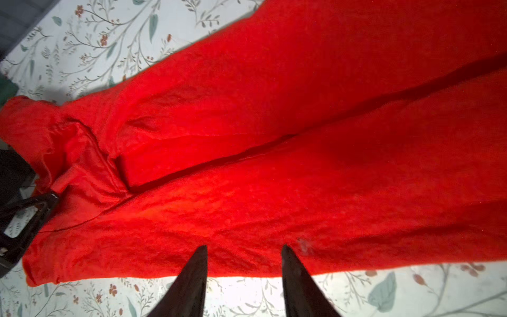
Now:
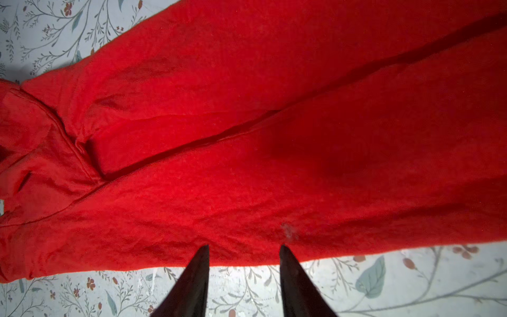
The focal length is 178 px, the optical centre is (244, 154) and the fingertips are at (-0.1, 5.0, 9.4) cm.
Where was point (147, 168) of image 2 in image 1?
[172, 183]
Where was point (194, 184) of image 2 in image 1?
[215, 199]
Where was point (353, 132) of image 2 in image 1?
[363, 156]
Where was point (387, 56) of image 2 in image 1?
[393, 91]
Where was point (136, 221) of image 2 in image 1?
[159, 231]
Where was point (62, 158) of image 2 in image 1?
[95, 172]
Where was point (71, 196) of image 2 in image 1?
[101, 206]
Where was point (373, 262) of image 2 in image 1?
[384, 277]
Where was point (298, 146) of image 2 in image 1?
[312, 167]
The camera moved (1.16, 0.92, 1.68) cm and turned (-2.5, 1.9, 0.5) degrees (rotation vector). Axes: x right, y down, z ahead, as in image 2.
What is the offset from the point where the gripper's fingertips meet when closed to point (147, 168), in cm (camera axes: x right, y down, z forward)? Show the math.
Match in image 1: (172, 183)
Lens distortion: small
With the camera's turn undone = (172, 183) rotated by (2.5, -1.9, -0.5) degrees = (166, 176)
Parallax in x = 166 - 147 = 19 px
Pixels from centre = 166 - 244 = -78 px
Depth = (focal length * move right - pixels from centre * move ahead) / parallax = (178 * 1.16 - (-78) * 1.68) / 19 = (206.48 - (-131.04)) / 19 = 337.52 / 19 = 17.8 cm
Right of the camera = (x - centre x) * depth / focal length = (147 - 244) * 17.8 / 178 = -9.7 cm
Down from the camera = (y - centre y) * depth / focal length = (168 - 154) * 17.8 / 178 = 1.4 cm
From the fingertips = (right, down, depth) - fingertips = (-9.7, 1.4, 17.8) - (-0.1, 5.0, 9.4) = (-9.6, -3.6, 8.4) cm
Would closing now pinch that exact spot? no
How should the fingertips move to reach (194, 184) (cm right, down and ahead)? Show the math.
Match in image 1: (215, 199)
Lens distortion: small
With the camera's turn undone = (215, 199) rotated by (2.5, -1.9, -0.5) degrees = (210, 191)
Parallax in x = 210 - 194 = 16 px
Pixels from centre = 210 - 244 = -34 px
Depth = (focal length * move right - pixels from centre * move ahead) / parallax = (178 * 1.16 - (-34) * 1.68) / 16 = (206.48 - (-57.12)) / 16 = 263.6 / 16 = 16.5 cm
Right of the camera ~ -4.6 cm
Down from the camera ~ 2.6 cm
From the fingertips = (right, down, depth) - fingertips = (-4.6, 2.6, 16.5) - (-0.1, 5.0, 9.4) = (-4.5, -2.4, 7.1) cm
Would closing now pinch that exact spot? no
